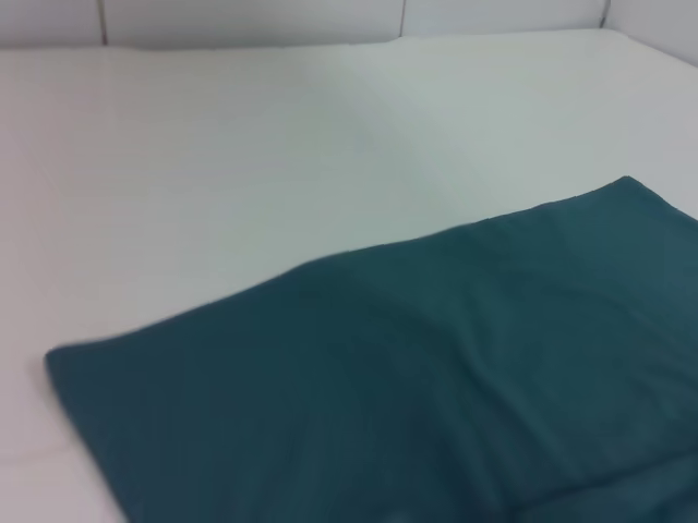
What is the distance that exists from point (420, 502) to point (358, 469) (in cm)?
3.4

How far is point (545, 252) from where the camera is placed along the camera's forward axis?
516 mm

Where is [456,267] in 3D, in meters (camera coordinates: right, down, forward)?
(0.084, 0.002, 0.487)

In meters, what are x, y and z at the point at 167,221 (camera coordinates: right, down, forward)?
(-0.130, -0.033, 0.497)

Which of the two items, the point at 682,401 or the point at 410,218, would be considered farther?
the point at 410,218

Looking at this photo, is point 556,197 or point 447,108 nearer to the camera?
point 556,197

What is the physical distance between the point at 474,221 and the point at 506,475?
0.818 ft

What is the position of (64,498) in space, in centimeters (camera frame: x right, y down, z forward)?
(-12.6, 10.6, 30.5)

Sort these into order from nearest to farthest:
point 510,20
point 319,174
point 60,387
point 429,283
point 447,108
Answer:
point 60,387 < point 429,283 < point 319,174 < point 447,108 < point 510,20

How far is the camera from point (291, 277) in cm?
45.6

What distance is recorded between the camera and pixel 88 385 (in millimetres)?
360

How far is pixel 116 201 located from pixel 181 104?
0.199 metres

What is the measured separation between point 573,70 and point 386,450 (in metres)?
0.710

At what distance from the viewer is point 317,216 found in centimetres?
52.6

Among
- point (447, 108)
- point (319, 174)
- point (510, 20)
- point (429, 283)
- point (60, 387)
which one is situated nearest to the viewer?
point (60, 387)

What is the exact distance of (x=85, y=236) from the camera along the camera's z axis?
1.546ft

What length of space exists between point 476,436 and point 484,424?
11 millimetres

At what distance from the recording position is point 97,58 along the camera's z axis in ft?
2.469

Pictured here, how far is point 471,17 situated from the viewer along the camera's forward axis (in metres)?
0.954

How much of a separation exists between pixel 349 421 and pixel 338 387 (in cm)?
2.5

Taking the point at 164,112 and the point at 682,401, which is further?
the point at 164,112

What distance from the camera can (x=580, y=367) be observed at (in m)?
0.412

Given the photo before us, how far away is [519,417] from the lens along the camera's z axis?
14.67 inches
